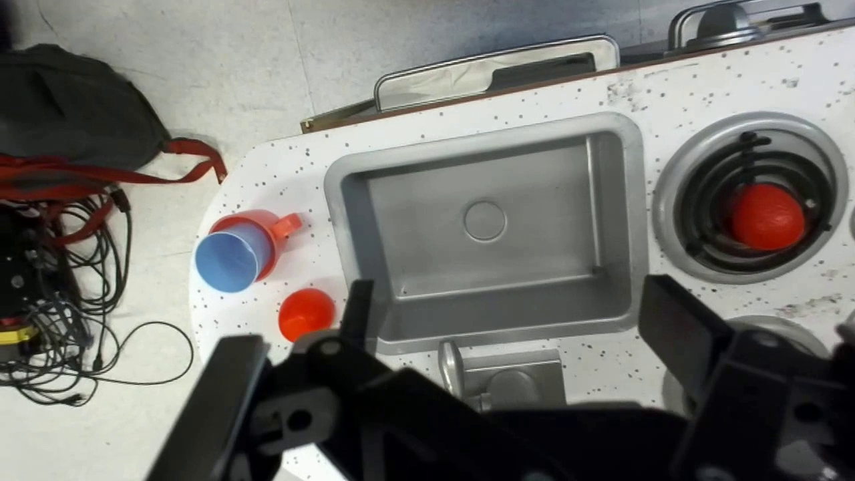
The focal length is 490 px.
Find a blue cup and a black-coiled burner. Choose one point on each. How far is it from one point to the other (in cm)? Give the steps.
Blue cup: pixel (236, 249), depth ~ 35.4 cm
Black-coiled burner: pixel (737, 168), depth ~ 35.1 cm
Difference in the image plane ~ 36.5 cm
Depth difference = 35.4 - 35.1 = 0.3 cm
Total distance = sqrt(difference in the image plane**2 + depth difference**2) = sqrt(36.5**2 + 0.3**2) = 36.5 cm
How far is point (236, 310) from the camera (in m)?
0.452
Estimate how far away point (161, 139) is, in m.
0.970
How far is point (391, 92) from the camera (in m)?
0.503
